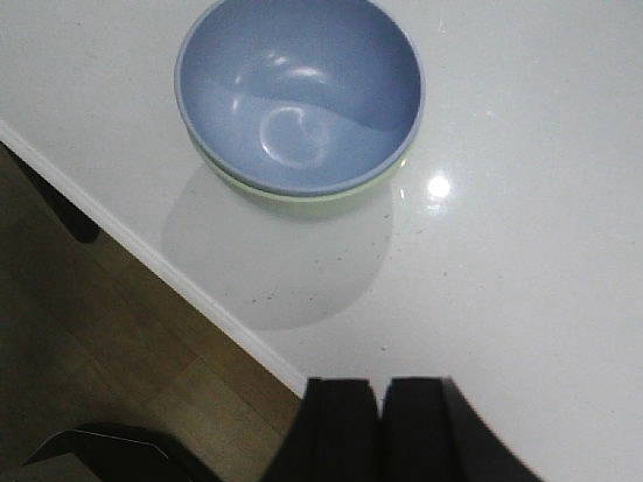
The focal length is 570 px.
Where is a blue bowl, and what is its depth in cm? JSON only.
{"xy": [299, 92], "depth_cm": 37.2}
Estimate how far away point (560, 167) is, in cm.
39.1
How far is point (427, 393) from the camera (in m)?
0.107
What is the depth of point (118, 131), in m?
0.381
